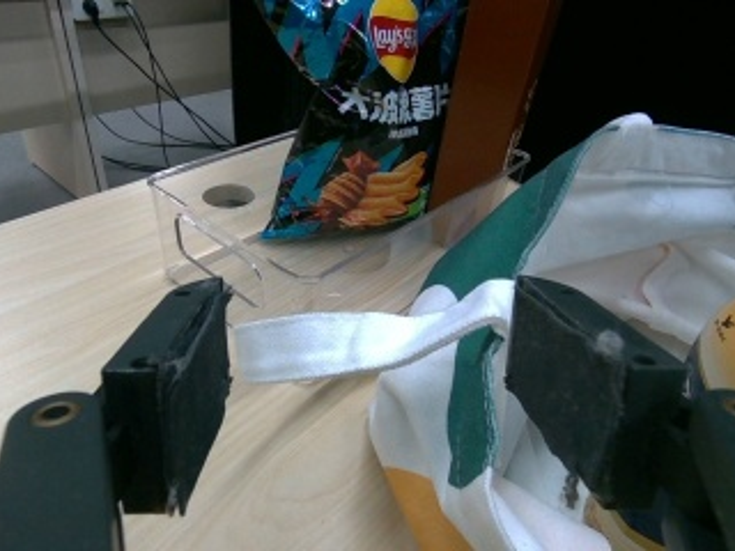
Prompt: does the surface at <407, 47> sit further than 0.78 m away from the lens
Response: No

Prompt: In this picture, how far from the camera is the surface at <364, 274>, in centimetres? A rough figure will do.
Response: About 31 cm

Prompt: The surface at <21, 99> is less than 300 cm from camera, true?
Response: Yes

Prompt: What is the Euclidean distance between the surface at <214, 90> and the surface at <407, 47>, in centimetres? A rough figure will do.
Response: About 158 cm

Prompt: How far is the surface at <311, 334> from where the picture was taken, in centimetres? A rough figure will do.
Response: About 16 cm

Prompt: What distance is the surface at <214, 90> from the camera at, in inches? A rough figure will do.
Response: About 68 in

